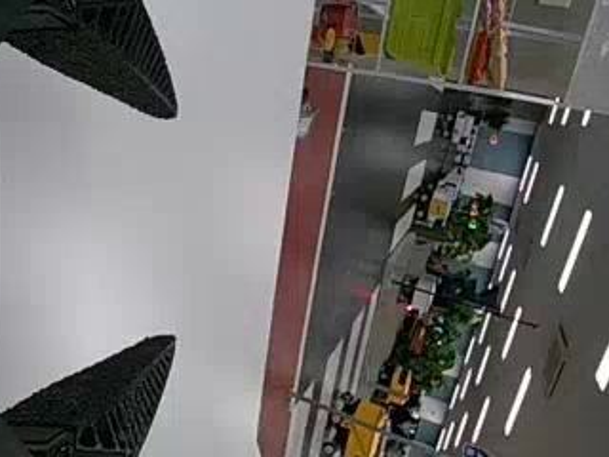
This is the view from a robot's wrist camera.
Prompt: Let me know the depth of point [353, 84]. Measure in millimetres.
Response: 3229 millimetres

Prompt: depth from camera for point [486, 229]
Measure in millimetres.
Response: 8457 millimetres

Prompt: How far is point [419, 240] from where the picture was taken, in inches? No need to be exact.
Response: 333 inches

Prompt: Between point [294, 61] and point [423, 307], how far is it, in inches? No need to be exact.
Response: 329 inches

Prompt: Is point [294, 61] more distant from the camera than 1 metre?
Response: No

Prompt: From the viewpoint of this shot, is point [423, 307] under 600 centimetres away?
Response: No

